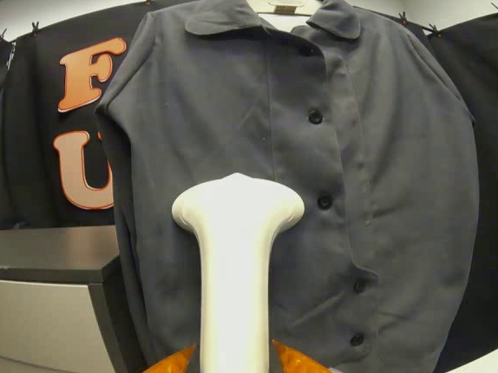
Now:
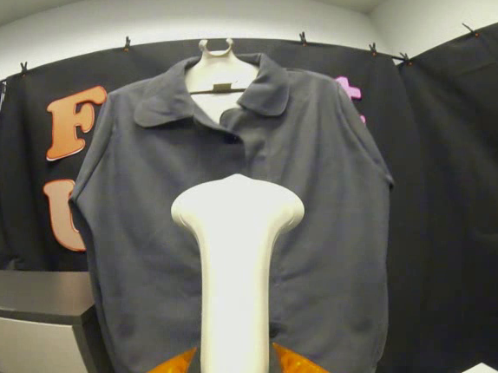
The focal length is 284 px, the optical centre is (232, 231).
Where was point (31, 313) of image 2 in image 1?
[33, 269]
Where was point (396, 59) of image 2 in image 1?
[425, 29]
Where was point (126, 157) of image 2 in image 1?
[174, 65]
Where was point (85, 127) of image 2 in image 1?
[102, 76]
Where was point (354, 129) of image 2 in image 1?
[430, 65]
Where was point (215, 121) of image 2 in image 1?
[287, 33]
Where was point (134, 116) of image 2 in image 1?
[184, 27]
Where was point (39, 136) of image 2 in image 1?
[50, 92]
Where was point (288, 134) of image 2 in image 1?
[365, 58]
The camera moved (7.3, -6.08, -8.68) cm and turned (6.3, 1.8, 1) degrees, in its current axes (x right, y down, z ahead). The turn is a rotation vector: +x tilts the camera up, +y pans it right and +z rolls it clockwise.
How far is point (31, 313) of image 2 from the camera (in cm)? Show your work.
In image 1: (33, 269)
Lens distortion: too large to triangulate
Depth: about 32.4 cm
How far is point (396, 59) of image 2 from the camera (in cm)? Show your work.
In image 1: (425, 29)
Lens distortion: too large to triangulate
Depth: about 102.4 cm
